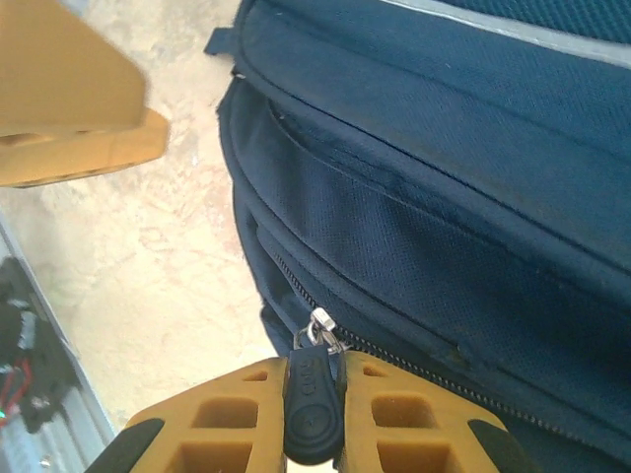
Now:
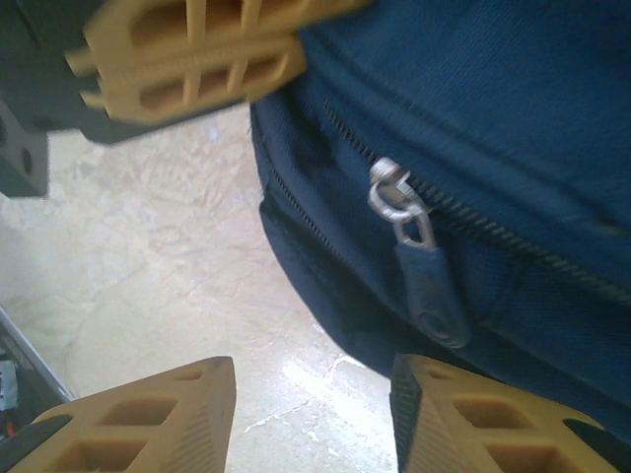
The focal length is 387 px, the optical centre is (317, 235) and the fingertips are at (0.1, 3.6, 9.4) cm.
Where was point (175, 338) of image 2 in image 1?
[145, 313]
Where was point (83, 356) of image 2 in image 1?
[83, 316]
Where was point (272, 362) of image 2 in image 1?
[205, 340]
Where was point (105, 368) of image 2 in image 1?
[96, 328]
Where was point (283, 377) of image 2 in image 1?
[210, 353]
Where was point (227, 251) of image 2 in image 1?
[189, 253]
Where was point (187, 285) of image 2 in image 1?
[160, 274]
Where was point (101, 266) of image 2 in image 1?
[104, 250]
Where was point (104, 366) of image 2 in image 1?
[96, 326]
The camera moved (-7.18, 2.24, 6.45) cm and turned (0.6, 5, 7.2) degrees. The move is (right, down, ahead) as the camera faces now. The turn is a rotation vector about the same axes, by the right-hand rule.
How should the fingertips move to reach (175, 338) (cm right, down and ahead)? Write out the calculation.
Match in image 1: (145, 313)
Lens distortion: small
Without the rotation = (145, 313) rotated by (-0.6, -5, -7.2) degrees = (115, 345)
Parallax in x = 115 − 175 = -60 px
Pixels from centre = 115 − 317 = -202 px
Depth = (focal length × move right − pixels from centre × move ahead) ÷ parallax = (387 × (-7.18) − (-202) × 6.45) ÷ (-60) = (-2778.66 − (-1302.9)) ÷ (-60) = -1475.76 ÷ (-60) = 24.6 cm
Right of the camera = (x − centre x) × depth ÷ focal length = (175 − 317) × 24.6 ÷ 387 = -9.0 cm
Down from the camera = (y − centre y) × depth ÷ focal length = (338 − 235) × 24.6 ÷ 387 = 6.5 cm
Offset = (right, down, depth) − fingertips = (-9.0, 6.5, 24.6) − (0.1, 3.6, 9.4) = (-9.1, 2.9, 15.2) cm
Between the fingers? no
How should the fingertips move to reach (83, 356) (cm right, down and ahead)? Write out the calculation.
Match in image 1: (83, 316)
Lens distortion: small
Without the rotation = (83, 316) rotated by (-0.6, -5, -7.2) degrees = (47, 358)
Parallax in x = 47 − 83 = -36 px
Pixels from centre = 47 − 317 = -270 px
Depth = (focal length × move right − pixels from centre × move ahead) ÷ parallax = (387 × (-7.18) − (-270) × 6.45) ÷ (-36) = (-2778.66 − (-1741.5)) ÷ (-36) = -1037.16 ÷ (-36) = 28.8 cm
Right of the camera ≈ -17.6 cm
Down from the camera ≈ 9.2 cm
Offset = (right, down, depth) − fingertips = (-17.6, 9.2, 28.8) − (0.1, 3.6, 9.4) = (-17.7, 5.6, 19.4) cm
Between the fingers? no
